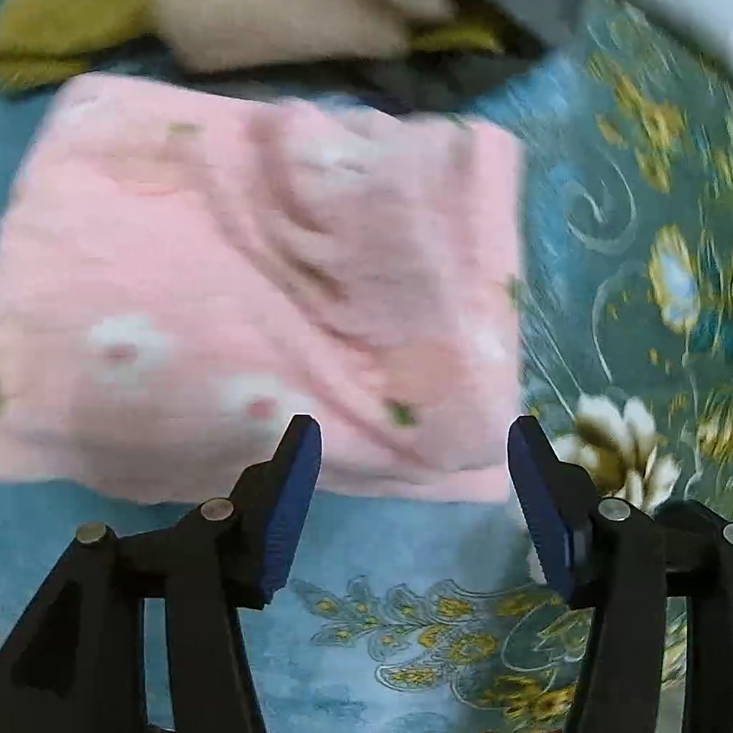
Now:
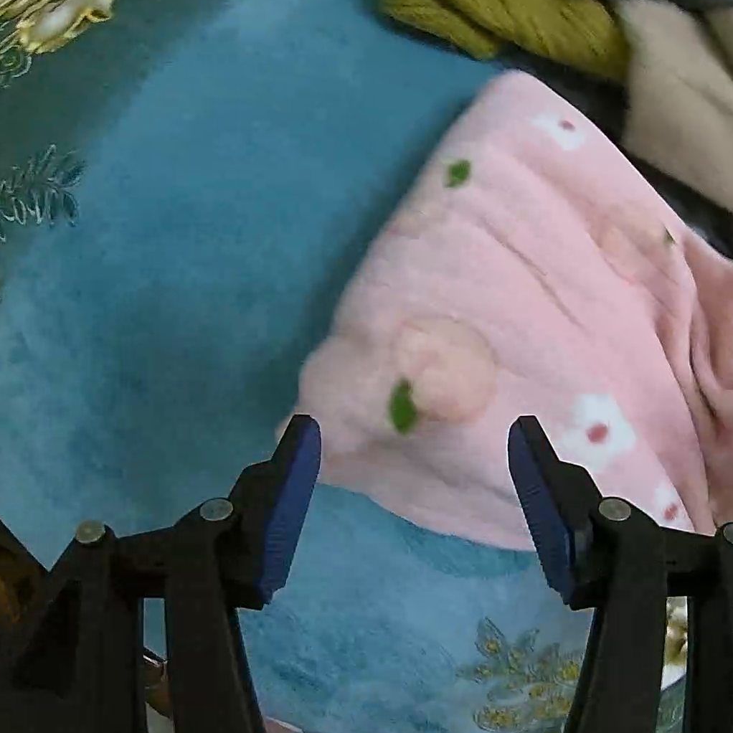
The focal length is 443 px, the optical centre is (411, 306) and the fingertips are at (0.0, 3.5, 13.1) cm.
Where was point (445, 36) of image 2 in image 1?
[46, 81]
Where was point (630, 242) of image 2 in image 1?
[145, 159]
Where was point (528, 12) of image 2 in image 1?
[84, 20]
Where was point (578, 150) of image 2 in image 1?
[84, 116]
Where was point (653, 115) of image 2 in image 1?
[185, 27]
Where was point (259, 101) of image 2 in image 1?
out of view
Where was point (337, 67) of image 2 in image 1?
out of view
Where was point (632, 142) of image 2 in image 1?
[193, 63]
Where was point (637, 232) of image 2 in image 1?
[146, 147]
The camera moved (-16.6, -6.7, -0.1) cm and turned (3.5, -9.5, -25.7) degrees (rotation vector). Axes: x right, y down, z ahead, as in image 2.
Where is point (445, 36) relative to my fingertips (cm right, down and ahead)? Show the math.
Same point in image 1: (46, 81)
Lens distortion: too large to triangulate
Depth ≈ 26.6 cm
Right of the camera ≈ 2.4 cm
Down from the camera ≈ -18.8 cm
Offset = (right, down, depth) - fingertips = (2.4, -18.8, 26.6) - (0.0, 3.5, 13.1) = (2.4, -22.3, 13.5) cm
Would closing now pinch that exact spot? no
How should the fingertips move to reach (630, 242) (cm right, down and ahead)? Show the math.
Same point in image 1: (145, 159)
Lens distortion: too large to triangulate
Depth ≈ 21.1 cm
Right of the camera ≈ 11.5 cm
Down from the camera ≈ -3.4 cm
Offset = (right, down, depth) - fingertips = (11.5, -3.4, 21.1) - (0.0, 3.5, 13.1) = (11.5, -6.9, 8.0) cm
Would closing now pinch that exact spot? no
